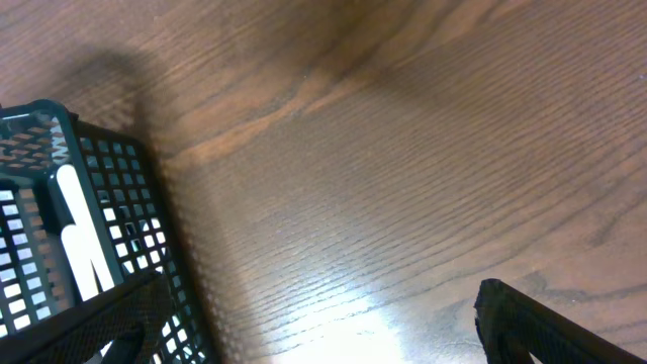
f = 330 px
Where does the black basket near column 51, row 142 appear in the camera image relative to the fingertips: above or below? above
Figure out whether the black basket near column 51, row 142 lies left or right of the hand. left
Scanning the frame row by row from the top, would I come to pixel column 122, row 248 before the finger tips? yes
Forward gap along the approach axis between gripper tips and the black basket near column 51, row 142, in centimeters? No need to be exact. 15
